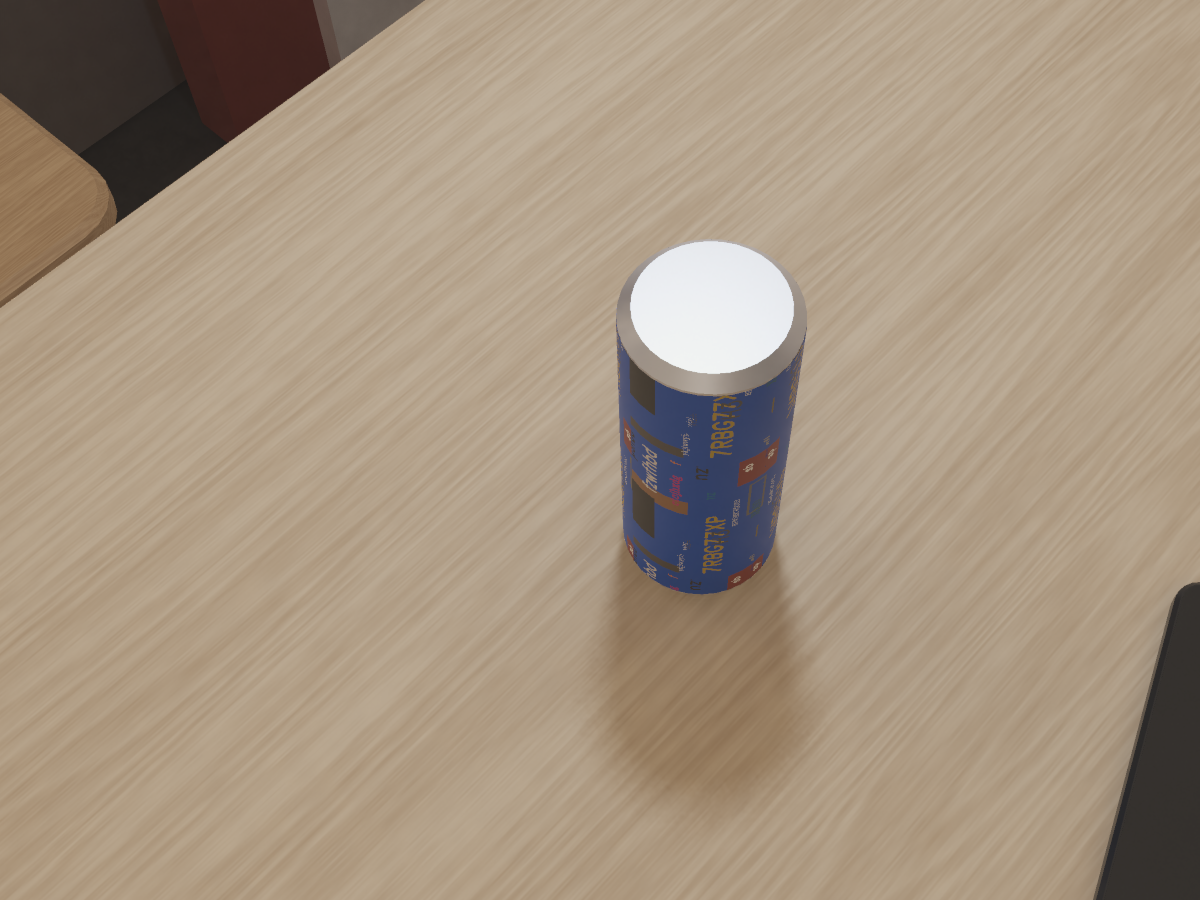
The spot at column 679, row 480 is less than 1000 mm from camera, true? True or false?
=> True
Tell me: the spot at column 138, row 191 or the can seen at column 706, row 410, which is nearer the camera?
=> The can seen at column 706, row 410
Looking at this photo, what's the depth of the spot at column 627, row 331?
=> 415 mm
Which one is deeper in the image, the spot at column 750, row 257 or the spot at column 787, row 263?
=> The spot at column 787, row 263
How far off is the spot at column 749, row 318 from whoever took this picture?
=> 413 mm
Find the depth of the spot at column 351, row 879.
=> 472 mm
